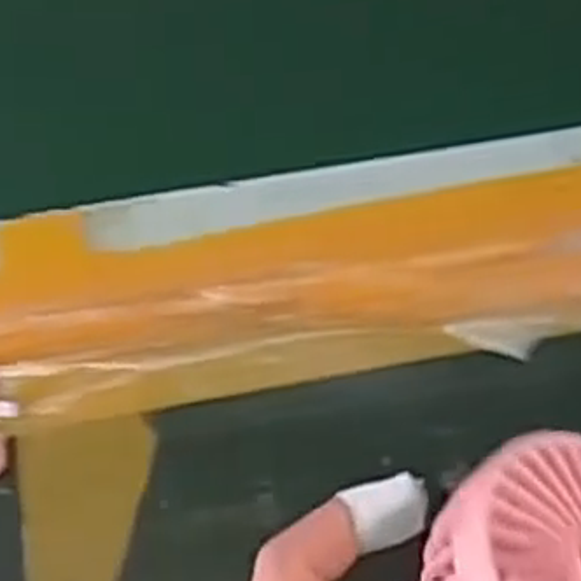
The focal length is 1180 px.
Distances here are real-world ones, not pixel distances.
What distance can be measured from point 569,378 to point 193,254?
5.67 inches

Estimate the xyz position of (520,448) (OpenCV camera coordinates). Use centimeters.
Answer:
(6.8, 4.7, 34.8)

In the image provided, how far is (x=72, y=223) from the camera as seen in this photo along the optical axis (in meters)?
0.424

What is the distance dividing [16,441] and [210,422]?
2.63 inches

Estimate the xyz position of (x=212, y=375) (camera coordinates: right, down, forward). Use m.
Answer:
(-0.027, 0.030, 0.419)

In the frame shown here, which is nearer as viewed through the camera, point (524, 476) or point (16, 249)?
point (524, 476)

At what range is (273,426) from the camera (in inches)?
16.47

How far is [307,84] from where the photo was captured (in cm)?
71.4

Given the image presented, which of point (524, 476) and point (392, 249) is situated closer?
point (524, 476)

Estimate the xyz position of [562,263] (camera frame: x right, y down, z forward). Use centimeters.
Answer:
(9.9, -1.0, 42.4)

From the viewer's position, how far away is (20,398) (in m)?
0.419

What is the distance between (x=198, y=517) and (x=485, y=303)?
126mm

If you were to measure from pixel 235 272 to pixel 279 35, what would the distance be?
12.67 inches

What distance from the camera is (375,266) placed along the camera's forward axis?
0.418 metres

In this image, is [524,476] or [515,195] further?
[515,195]

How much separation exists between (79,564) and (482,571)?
0.148 meters

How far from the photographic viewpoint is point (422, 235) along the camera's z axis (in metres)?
0.420

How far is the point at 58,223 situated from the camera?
1.393 feet

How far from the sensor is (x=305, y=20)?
0.702m

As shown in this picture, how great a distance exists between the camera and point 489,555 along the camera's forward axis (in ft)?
1.040

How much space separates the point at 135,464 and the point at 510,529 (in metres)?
0.141
